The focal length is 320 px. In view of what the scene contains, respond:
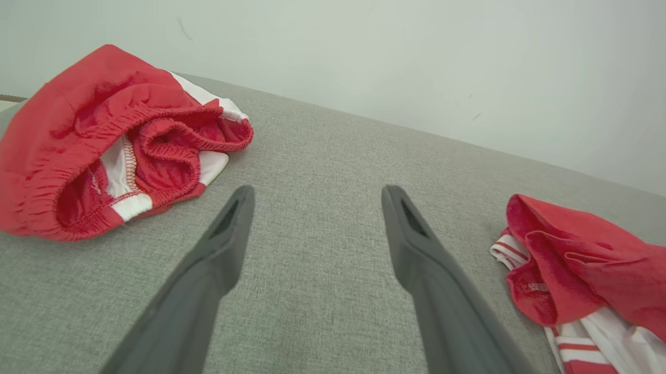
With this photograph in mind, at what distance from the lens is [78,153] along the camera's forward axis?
6.55 inches

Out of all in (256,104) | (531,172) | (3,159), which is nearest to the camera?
(3,159)

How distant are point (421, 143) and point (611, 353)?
257mm

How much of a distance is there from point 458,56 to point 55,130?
22.69 inches

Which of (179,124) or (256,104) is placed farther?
(256,104)

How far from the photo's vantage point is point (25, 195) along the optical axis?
14.7cm

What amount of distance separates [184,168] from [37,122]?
86 millimetres

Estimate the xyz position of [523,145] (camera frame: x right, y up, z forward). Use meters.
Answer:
(0.380, 0.084, 0.654)

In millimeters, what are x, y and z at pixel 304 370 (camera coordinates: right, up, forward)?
(-14, -88, 158)

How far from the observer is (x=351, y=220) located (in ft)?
0.783

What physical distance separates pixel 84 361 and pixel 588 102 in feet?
2.591

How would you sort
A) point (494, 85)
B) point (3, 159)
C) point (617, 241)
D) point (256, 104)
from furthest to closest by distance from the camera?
point (494, 85) → point (256, 104) → point (617, 241) → point (3, 159)

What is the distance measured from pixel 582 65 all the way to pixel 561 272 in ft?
1.759

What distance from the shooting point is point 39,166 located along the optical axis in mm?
154

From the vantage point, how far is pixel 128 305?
0.156 meters

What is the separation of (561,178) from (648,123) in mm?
384

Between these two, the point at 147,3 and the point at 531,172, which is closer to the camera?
the point at 531,172

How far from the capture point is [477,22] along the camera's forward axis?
0.526m

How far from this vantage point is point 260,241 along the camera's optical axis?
0.665 ft

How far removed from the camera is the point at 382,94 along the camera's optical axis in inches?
23.24

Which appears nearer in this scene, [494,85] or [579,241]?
[579,241]

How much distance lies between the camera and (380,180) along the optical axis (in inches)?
11.45

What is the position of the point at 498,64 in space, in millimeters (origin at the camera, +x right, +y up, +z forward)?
(291, 216, 565)
